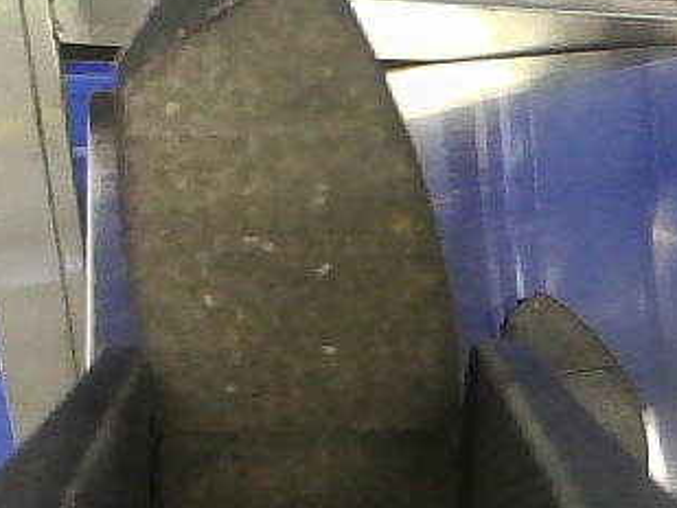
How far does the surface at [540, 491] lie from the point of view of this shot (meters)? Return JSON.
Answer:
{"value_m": 0.092}
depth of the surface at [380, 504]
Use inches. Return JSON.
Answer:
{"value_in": 4.4}
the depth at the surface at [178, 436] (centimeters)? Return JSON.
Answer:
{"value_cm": 10.9}
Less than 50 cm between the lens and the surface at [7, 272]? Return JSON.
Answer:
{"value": false}
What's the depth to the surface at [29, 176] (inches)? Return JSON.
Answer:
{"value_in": 25.1}
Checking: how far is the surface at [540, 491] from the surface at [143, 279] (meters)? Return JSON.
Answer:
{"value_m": 0.043}
